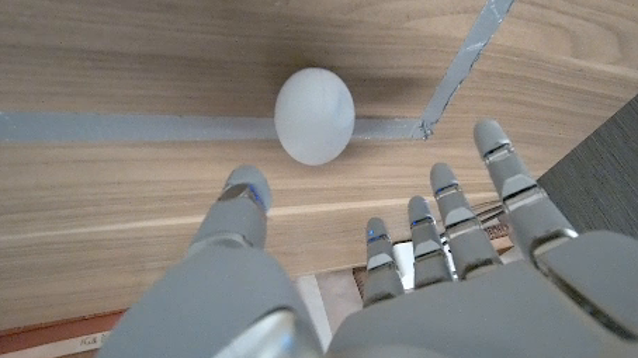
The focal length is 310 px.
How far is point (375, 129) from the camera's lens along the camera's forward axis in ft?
0.79

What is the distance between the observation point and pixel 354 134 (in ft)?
0.79

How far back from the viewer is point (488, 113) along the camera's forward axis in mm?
252

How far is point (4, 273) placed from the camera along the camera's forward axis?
0.920 feet

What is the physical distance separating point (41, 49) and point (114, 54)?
0.085 feet

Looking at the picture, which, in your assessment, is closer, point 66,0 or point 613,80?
point 66,0

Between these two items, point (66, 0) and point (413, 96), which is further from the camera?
point (413, 96)

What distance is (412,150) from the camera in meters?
0.27

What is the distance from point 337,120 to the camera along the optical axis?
165mm

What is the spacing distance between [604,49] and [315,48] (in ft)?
0.75

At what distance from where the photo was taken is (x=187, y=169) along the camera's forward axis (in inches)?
9.27

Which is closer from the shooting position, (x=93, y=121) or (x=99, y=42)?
(x=99, y=42)

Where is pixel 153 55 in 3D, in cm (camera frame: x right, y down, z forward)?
(-7.7, -5.4, 17.2)

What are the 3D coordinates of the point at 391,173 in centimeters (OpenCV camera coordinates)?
(7.0, -0.5, 29.2)

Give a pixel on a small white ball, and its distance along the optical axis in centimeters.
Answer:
[315, 115], 16.2 centimeters

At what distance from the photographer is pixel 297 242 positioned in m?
0.36

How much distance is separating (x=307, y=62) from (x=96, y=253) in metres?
0.24

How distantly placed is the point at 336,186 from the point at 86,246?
20.5 centimetres
